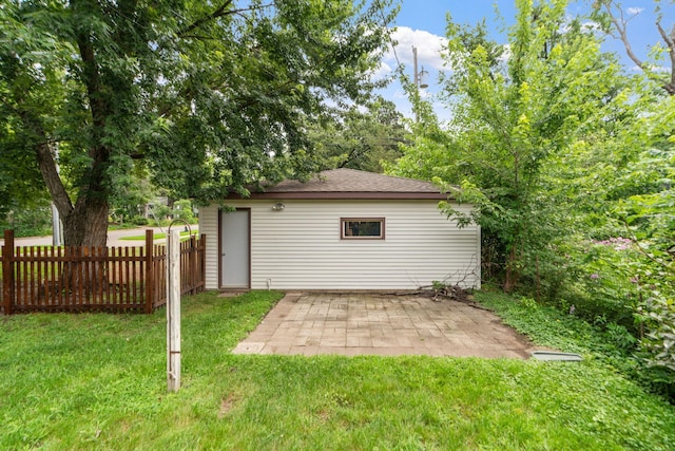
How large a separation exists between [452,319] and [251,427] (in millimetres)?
3660

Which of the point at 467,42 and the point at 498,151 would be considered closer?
the point at 498,151

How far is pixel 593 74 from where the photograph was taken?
5180 mm

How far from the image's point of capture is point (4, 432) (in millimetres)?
2143

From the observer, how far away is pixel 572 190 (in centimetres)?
526

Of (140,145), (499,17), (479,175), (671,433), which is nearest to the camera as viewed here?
(671,433)

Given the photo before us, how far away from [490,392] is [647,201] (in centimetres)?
216

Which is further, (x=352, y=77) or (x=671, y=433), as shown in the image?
(x=352, y=77)

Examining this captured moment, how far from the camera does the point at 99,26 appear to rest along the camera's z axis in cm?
402

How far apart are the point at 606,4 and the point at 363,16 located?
485 inches

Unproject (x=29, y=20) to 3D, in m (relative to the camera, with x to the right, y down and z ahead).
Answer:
(-3.79, -2.51, 3.80)

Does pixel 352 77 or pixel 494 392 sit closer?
pixel 494 392

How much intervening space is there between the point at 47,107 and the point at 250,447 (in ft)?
21.9

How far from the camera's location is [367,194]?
22.2ft

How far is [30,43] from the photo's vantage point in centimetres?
344

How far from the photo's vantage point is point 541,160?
5457mm

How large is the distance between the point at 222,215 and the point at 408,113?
573 cm

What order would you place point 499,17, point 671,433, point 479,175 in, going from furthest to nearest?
point 499,17 > point 479,175 > point 671,433

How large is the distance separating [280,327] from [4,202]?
726cm

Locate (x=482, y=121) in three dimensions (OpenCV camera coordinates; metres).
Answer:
(2.98, -2.12, 6.35)

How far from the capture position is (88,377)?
114 inches

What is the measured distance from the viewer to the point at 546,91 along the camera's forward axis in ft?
17.8

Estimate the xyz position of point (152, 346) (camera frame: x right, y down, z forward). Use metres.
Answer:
(-2.17, 1.42, 3.63)
